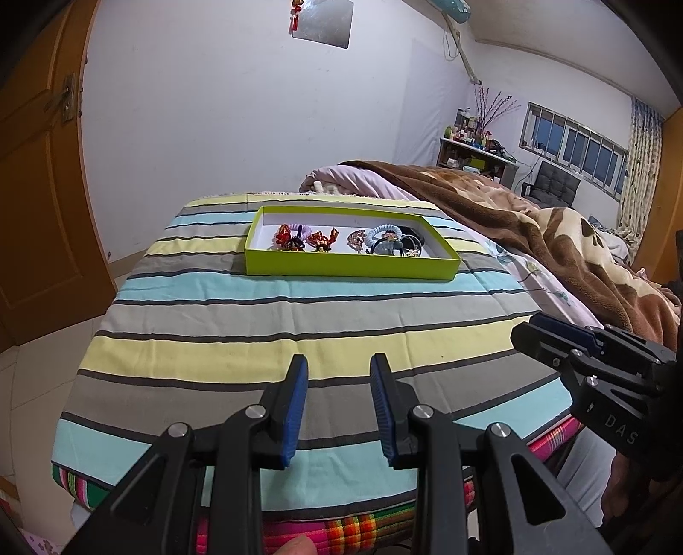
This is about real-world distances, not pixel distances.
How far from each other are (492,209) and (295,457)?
2.911 feet

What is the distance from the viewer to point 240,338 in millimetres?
227

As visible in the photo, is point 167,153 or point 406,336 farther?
point 167,153

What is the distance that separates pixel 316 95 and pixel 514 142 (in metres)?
2.009

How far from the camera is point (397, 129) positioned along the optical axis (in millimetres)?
1730

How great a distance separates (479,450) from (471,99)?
3.126 metres

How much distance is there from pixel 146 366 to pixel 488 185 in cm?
176.3

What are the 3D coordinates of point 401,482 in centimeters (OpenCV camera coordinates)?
(4.3, 12.6, 13.8)

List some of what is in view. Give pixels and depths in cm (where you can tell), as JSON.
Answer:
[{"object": "pink clip", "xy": [355, 239], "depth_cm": 38.5}, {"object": "light blue hair tie", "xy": [386, 237]}, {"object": "brown blanket", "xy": [534, 222], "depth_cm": 66.6}, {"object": "lime-green box", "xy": [350, 267], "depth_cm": 31.1}, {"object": "striped cloth", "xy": [299, 337], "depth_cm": 23.7}]

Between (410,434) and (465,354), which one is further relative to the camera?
(465,354)

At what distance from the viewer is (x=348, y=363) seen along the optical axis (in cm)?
22.0

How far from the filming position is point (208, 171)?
1133mm

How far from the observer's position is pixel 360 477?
141mm

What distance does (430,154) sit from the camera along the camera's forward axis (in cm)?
213.4

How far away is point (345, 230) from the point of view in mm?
424

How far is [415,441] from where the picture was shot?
7.0 cm

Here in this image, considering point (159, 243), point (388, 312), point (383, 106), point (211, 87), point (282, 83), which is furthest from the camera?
point (383, 106)

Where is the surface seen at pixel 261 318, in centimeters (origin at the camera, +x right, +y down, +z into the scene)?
(-7.3, 2.4, 24.9)
